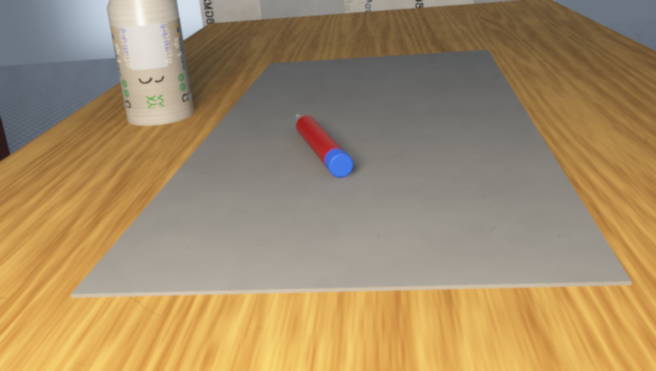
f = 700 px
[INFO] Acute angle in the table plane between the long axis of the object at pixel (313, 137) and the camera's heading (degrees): 12
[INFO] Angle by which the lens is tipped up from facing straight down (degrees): 69
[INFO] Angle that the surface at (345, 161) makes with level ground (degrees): 90
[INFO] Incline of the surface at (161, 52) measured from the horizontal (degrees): 90
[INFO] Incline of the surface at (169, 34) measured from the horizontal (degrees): 90
